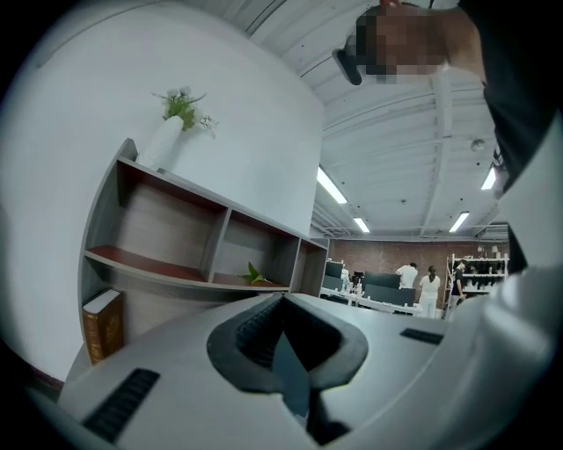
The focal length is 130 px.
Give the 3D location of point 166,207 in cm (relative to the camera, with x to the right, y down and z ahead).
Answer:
(-33.9, -6.0, 32.4)

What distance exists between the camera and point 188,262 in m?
0.36

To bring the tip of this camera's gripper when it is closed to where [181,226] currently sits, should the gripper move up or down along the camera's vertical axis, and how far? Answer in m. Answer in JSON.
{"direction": "up", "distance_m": 0.058}

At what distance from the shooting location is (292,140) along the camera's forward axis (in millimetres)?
730

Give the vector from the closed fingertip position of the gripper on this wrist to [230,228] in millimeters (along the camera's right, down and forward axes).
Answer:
(-189, -49, 360)

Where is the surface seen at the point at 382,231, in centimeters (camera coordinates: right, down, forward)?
(373.2, 14.2, 416.2)

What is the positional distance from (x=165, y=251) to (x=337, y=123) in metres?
2.08

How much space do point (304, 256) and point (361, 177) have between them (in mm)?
2290

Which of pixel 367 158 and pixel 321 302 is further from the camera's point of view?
pixel 367 158

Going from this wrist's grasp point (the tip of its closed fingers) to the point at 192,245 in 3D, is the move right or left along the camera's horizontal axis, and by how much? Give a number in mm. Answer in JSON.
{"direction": "left", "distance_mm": 287}

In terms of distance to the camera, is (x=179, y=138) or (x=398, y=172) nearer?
(x=179, y=138)

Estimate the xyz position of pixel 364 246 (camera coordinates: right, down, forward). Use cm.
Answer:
(330.2, 73.9, 466.1)

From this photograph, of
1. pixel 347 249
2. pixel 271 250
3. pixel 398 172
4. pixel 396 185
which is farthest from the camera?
pixel 347 249

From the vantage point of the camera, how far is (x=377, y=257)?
4.20 m

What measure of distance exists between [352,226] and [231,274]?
493.5cm

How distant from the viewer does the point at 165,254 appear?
1.044ft

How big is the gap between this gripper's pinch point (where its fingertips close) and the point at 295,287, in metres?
0.66

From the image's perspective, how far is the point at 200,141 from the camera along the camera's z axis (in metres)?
0.39

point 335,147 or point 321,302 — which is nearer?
point 321,302

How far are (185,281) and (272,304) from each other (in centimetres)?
27.5

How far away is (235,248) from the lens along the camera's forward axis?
0.48 m

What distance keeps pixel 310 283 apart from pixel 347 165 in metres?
2.18

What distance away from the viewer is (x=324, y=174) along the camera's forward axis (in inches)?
70.63

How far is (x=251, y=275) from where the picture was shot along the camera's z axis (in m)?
0.46

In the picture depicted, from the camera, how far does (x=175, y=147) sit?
335 mm

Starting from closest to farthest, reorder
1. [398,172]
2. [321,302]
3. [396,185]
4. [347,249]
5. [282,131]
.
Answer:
[321,302]
[282,131]
[398,172]
[396,185]
[347,249]

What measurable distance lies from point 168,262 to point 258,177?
46.9cm
